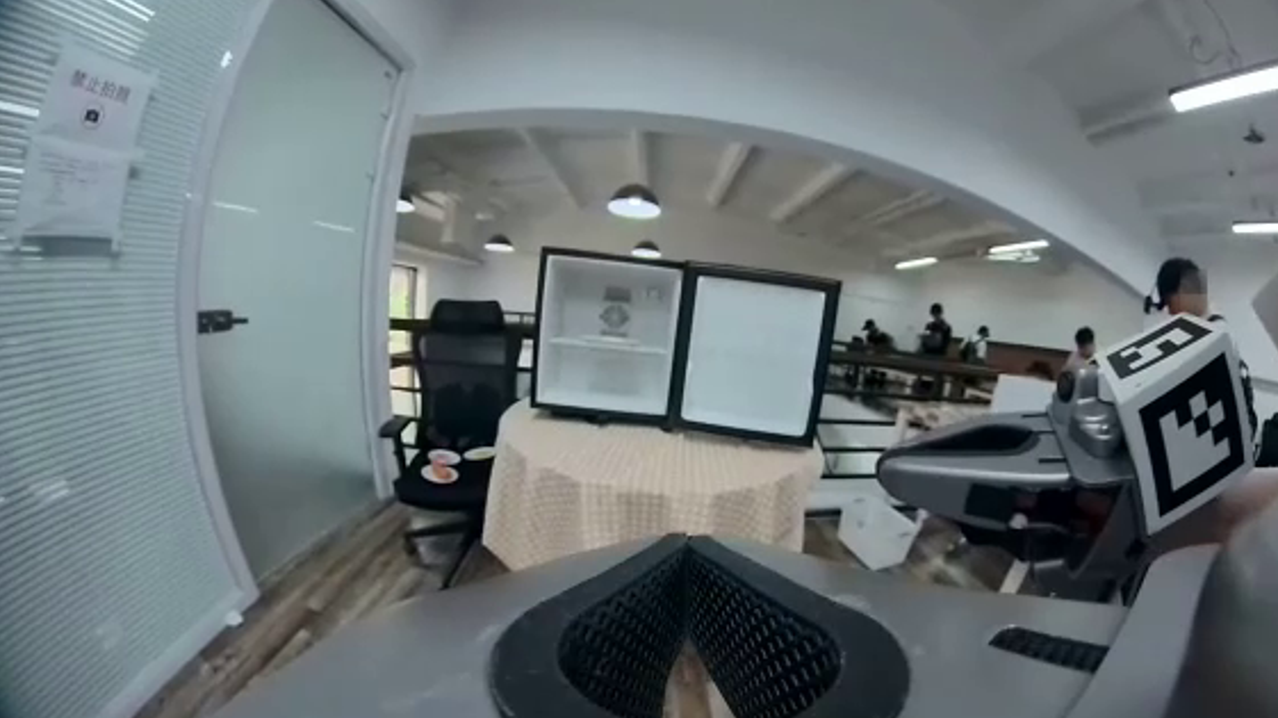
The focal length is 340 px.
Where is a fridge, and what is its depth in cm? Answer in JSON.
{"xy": [677, 347], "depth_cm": 92.0}
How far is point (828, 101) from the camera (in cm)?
154.8
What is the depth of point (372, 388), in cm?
146.8
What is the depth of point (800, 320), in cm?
86.3
